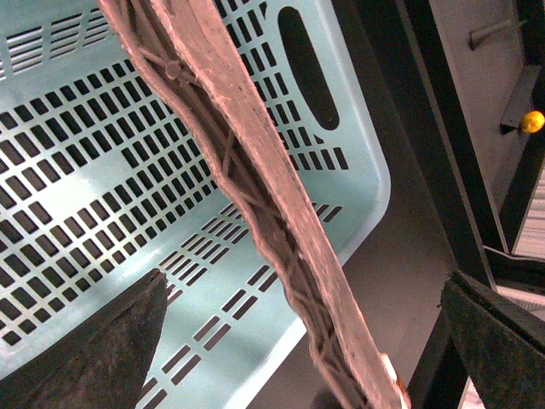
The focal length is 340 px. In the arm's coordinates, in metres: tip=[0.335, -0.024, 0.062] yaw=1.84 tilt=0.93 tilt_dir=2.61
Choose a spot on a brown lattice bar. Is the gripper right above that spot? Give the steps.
Brown lattice bar: pixel (255, 187)
Spot straight below the gripper: (302, 280)
Offset right in the image ≈ -0.024 m
Offset up in the image ≈ 0.024 m
Image right, in the arm's axes = (cos(yaw), sin(yaw)) = (cos(1.84), sin(1.84)) = (-0.266, 0.964)
Image up, in the arm's axes = (-sin(yaw), cos(yaw)) = (-0.964, -0.266)
Move = offset right · image right + offset up · image up = -0.024 · (-0.266, 0.964) + 0.024 · (-0.964, -0.266) = (-0.017, -0.030) m
Goal = tip + move = (0.335, -0.024) + (-0.017, -0.030) = (0.318, -0.054) m
Length of the move = √((-0.017)² + (-0.030)²) = 0.034 m
Lined up (within 0.02 m)? 0.034 ≥ 0.02, so no
